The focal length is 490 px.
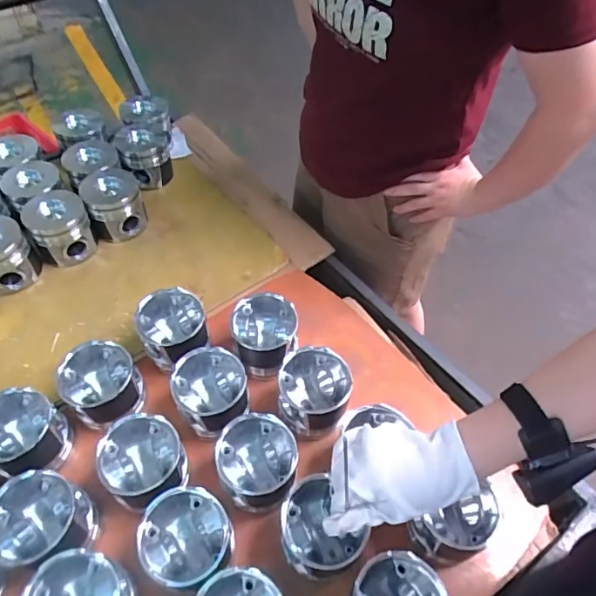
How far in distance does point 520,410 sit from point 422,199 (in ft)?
1.385

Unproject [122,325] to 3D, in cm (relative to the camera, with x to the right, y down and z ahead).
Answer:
(-26.9, 4.2, 75.7)

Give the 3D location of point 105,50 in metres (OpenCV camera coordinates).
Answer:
(-0.887, -1.140, 2.282)

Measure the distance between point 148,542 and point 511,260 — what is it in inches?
63.84

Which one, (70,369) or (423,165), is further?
(423,165)

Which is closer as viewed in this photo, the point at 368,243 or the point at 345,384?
the point at 345,384

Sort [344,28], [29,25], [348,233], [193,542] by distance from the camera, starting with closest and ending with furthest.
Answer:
1. [193,542]
2. [344,28]
3. [348,233]
4. [29,25]

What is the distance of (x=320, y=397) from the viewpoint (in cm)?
66.5

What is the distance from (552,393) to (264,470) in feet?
1.125

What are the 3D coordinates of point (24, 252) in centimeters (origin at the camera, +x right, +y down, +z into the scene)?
(-42.6, -7.1, 77.2)

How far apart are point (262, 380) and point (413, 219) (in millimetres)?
354

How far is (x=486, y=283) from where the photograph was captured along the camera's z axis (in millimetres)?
1777

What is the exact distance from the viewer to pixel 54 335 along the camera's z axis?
0.735 meters

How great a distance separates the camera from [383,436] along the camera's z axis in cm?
46.7

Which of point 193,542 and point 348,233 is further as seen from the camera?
point 348,233

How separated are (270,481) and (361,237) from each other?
43.5 cm

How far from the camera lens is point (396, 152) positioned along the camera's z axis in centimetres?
70.6

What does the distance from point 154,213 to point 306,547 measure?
2.027 ft

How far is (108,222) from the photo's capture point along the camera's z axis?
0.812 meters

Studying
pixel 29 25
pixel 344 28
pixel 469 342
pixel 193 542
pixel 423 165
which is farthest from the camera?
pixel 29 25

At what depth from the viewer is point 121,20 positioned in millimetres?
1978

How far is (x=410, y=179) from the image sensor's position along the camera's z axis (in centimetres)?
75.2

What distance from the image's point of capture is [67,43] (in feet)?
7.037
